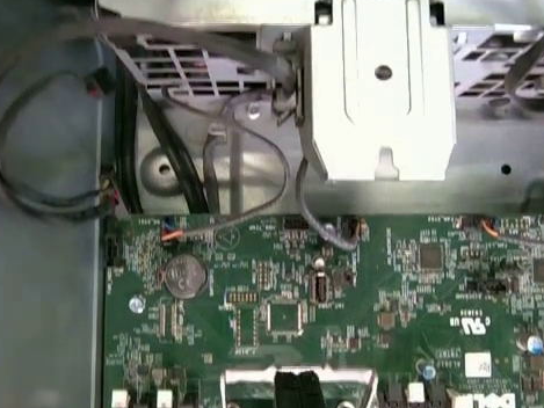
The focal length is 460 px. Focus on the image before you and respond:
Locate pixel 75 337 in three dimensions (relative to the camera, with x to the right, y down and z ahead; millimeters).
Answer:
(-85, 58, 198)

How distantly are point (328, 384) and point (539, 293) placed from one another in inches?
4.54

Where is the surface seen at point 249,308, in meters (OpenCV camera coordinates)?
(-0.011, 0.052, 0.227)

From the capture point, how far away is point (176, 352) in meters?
0.224

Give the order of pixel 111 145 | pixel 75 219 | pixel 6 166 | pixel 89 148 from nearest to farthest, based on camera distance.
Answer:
pixel 6 166, pixel 75 219, pixel 89 148, pixel 111 145

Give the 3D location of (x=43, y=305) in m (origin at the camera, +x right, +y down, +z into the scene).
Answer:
(-0.084, 0.037, 0.167)

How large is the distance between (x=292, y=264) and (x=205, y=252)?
0.143ft

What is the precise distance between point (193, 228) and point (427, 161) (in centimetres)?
12.1

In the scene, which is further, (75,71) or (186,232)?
(186,232)

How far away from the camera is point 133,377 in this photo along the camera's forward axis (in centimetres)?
22.3

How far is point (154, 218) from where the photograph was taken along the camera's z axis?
0.748ft

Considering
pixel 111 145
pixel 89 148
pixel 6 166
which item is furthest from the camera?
pixel 111 145

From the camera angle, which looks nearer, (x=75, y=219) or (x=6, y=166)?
(x=6, y=166)

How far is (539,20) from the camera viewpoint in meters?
0.158

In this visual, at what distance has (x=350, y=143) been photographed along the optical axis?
0.151m

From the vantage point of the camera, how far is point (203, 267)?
8.68 inches

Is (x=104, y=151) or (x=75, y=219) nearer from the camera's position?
(x=75, y=219)

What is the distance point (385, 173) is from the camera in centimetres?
15.2

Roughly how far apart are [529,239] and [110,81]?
215mm

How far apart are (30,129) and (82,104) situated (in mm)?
51

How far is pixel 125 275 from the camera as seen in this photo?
22.6cm

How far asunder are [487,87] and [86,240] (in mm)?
206

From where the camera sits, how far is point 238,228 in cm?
22.9
